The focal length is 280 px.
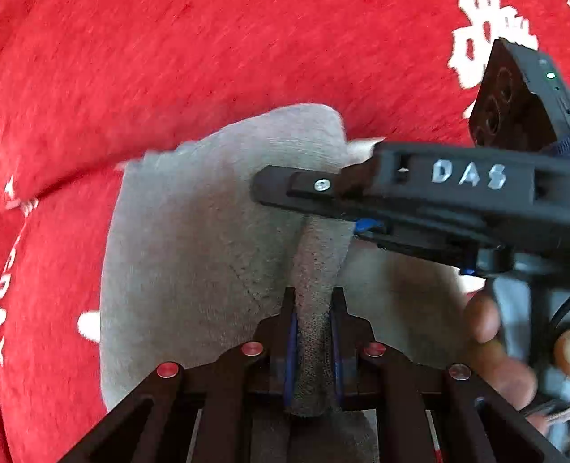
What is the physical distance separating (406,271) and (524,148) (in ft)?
0.307

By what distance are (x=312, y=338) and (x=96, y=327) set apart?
0.181 m

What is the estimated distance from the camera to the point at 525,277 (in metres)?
0.071

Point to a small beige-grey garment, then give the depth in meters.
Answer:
[204,241], 0.143 meters

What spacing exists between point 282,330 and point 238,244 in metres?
0.058

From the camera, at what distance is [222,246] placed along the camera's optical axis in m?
0.140

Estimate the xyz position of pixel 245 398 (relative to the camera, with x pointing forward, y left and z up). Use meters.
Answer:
(0.064, 0.012, -0.045)

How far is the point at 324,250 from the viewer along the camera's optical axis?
12.4cm

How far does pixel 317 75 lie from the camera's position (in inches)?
7.40

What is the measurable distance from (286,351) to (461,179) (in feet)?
0.235

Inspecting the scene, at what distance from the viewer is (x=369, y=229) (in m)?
0.109

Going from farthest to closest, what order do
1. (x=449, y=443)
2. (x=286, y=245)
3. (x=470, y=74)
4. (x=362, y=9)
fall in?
(x=470, y=74)
(x=362, y=9)
(x=286, y=245)
(x=449, y=443)

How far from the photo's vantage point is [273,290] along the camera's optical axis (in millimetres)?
129

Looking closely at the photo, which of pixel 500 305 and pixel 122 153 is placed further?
pixel 122 153

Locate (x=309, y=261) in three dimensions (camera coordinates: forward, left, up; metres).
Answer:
(0.124, -0.011, -0.013)

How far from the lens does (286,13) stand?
157 mm

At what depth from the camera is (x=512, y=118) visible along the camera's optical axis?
0.081m

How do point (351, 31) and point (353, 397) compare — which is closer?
point (353, 397)
